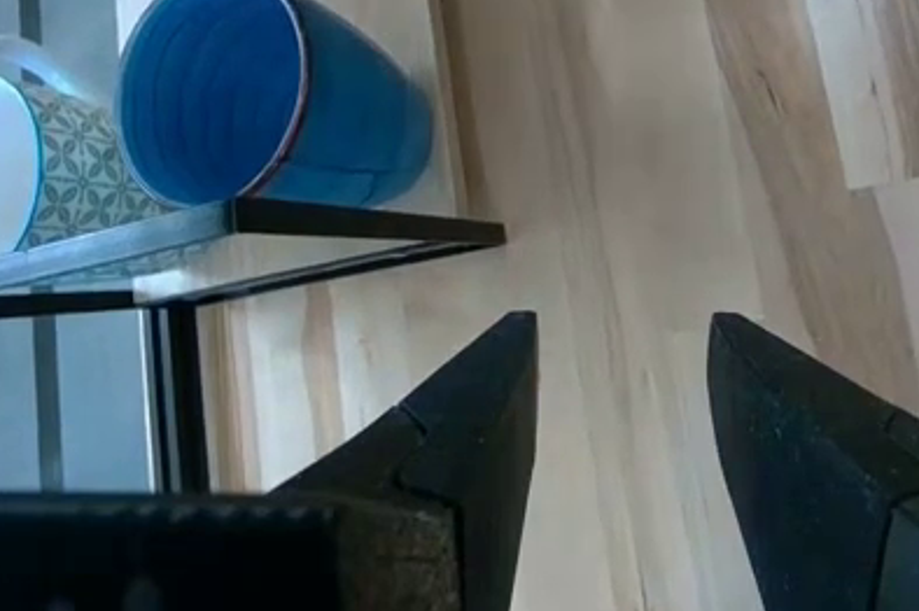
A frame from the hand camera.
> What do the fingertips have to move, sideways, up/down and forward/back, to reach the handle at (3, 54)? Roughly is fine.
10 in left, 0 in up and 9 in forward to get there.
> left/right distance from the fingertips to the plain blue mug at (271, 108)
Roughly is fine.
Around 5 in left.
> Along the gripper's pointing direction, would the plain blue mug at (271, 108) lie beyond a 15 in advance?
no
